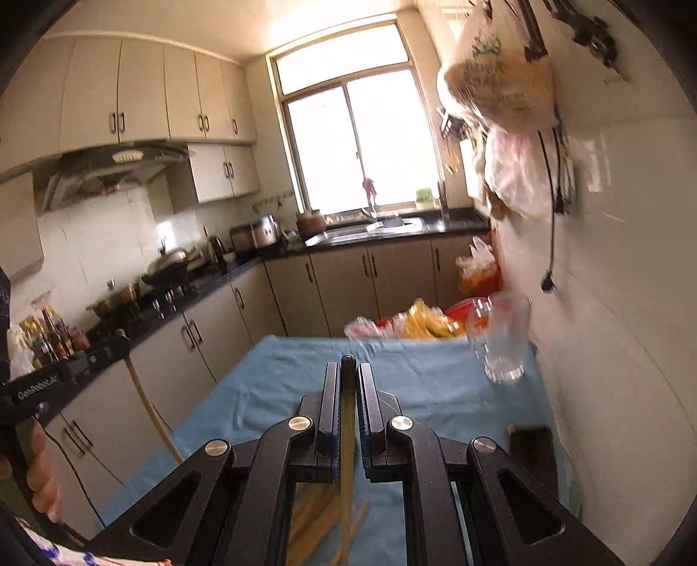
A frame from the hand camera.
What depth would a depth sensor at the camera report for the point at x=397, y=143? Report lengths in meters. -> 1.74
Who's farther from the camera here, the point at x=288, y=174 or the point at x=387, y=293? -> point at x=288, y=174
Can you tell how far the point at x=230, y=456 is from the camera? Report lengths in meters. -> 0.06
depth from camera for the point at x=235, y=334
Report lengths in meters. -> 1.47
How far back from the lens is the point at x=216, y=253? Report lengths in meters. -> 1.84
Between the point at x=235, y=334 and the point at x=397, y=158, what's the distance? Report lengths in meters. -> 1.68
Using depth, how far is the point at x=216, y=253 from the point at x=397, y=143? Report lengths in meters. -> 1.61
